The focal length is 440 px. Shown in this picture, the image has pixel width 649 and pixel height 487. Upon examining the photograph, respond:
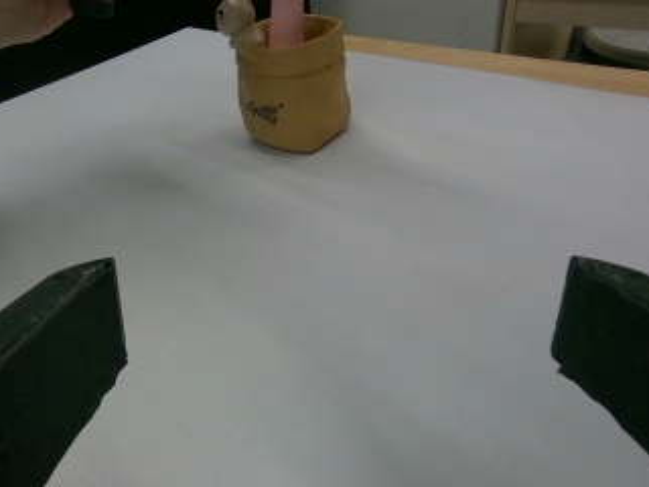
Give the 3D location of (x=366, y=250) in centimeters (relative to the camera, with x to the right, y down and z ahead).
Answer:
(2.2, 0.4, 23.7)

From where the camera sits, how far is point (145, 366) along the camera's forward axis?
0.642 feet

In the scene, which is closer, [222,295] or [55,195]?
[222,295]

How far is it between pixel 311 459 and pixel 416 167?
19.7cm

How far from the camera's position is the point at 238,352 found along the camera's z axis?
0.196 metres

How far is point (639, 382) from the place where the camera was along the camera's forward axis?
7.5 centimetres

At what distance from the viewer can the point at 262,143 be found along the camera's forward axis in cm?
33.3

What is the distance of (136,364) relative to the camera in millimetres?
196

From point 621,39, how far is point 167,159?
6.017 feet

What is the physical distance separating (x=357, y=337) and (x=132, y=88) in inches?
16.99

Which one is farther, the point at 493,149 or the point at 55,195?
the point at 55,195

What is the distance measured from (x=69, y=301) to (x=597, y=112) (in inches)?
13.90

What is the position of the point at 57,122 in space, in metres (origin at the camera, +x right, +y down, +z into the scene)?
(-0.277, -0.125, 0.437)

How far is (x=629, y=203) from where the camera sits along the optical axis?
0.789ft

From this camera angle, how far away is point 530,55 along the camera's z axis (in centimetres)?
152.2

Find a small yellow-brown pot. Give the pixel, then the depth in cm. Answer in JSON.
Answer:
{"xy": [293, 86], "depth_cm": 28.9}

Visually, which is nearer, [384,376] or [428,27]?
[384,376]

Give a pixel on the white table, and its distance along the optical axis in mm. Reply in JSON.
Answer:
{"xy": [435, 264], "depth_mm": 223}

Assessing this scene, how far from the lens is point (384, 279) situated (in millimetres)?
219
